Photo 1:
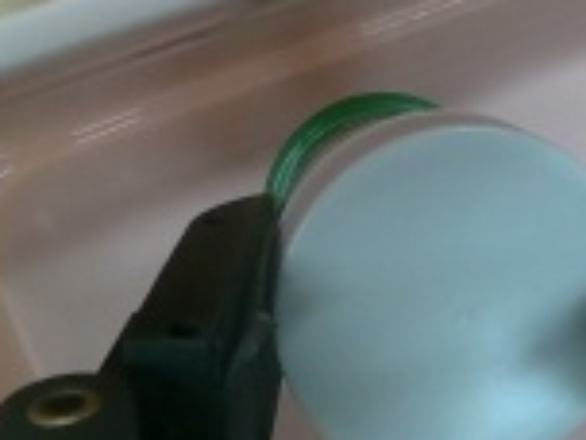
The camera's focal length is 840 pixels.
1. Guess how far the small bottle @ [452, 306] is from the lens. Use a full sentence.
The image puts the small bottle @ [452, 306] at a depth of 0.082 meters.
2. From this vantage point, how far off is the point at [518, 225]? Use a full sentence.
The point at [518, 225] sits 0.082 meters from the camera.
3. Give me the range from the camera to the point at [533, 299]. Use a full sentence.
Looking through the camera, the point at [533, 299] is about 0.083 meters away.
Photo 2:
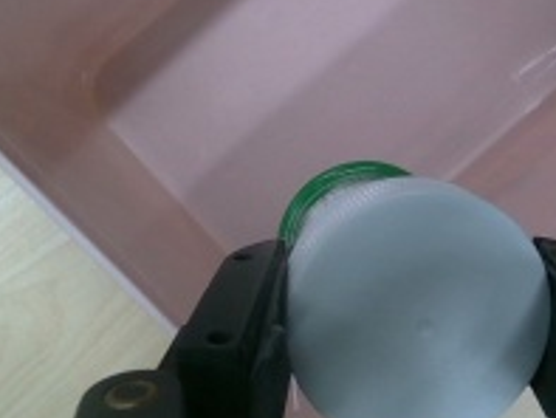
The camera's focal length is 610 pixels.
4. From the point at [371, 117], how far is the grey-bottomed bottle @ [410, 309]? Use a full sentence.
The point at [371, 117] and the grey-bottomed bottle @ [410, 309] are 0.215 meters apart.
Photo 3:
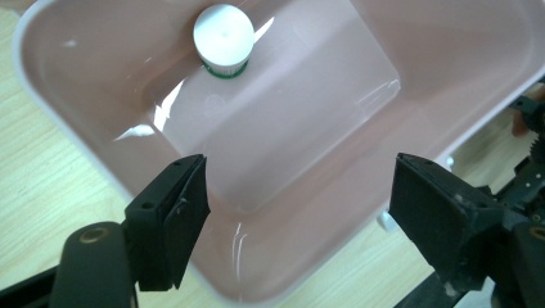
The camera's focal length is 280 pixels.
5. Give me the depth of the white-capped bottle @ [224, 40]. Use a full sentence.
The distance between the lens and the white-capped bottle @ [224, 40] is 0.182 meters.
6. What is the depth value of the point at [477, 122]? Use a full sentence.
In camera coordinates, the point at [477, 122] has a depth of 0.138 meters.
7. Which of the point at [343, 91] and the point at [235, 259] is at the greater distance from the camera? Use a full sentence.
In this photo, of the point at [343, 91] and the point at [235, 259], the more distant one is the point at [343, 91].
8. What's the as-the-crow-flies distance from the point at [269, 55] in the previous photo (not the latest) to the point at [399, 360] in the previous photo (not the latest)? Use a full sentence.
The point at [399, 360] in the previous photo (not the latest) lies at a distance from the point at [269, 55] in the previous photo (not the latest) of about 0.220 meters.
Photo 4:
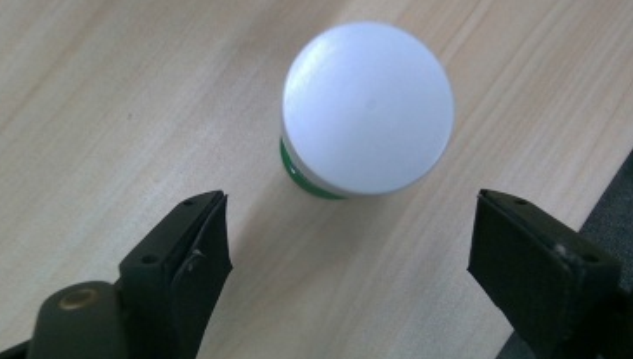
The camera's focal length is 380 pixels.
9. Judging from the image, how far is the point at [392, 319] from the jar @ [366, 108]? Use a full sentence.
The 3D distance between the point at [392, 319] and the jar @ [366, 108] comes to 0.089 meters.
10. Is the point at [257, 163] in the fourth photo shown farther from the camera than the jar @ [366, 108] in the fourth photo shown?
Yep.
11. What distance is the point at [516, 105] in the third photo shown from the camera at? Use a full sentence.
The z-distance from the camera to the point at [516, 105] in the third photo shown is 0.223 meters.
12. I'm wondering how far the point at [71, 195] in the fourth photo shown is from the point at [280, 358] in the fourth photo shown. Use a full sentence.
The straight-line distance between the point at [280, 358] in the fourth photo shown and the point at [71, 195] in the fourth photo shown is 0.092 meters.
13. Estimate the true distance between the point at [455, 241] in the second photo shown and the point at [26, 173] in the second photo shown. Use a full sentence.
Between the point at [455, 241] in the second photo shown and the point at [26, 173] in the second photo shown, the distance is 0.121 meters.
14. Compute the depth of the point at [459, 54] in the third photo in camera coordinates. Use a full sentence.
The point at [459, 54] in the third photo is at a depth of 0.191 meters.
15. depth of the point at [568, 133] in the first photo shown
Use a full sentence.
Looking through the camera, the point at [568, 133] in the first photo shown is about 0.177 meters away.
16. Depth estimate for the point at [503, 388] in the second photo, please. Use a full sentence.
The camera is separated from the point at [503, 388] in the second photo by 0.084 meters.
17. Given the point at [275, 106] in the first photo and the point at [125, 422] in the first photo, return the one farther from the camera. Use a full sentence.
Between the point at [275, 106] in the first photo and the point at [125, 422] in the first photo, the object deeper in the scene is the point at [275, 106] in the first photo.
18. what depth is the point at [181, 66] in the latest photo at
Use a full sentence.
The camera sees the point at [181, 66] in the latest photo at a depth of 0.135 meters.
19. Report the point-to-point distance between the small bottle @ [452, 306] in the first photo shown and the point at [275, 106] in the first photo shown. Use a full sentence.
The distance from the small bottle @ [452, 306] in the first photo shown to the point at [275, 106] in the first photo shown is 0.097 meters.
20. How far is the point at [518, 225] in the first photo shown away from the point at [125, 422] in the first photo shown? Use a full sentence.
The distance from the point at [518, 225] in the first photo shown to the point at [125, 422] in the first photo shown is 0.041 meters.
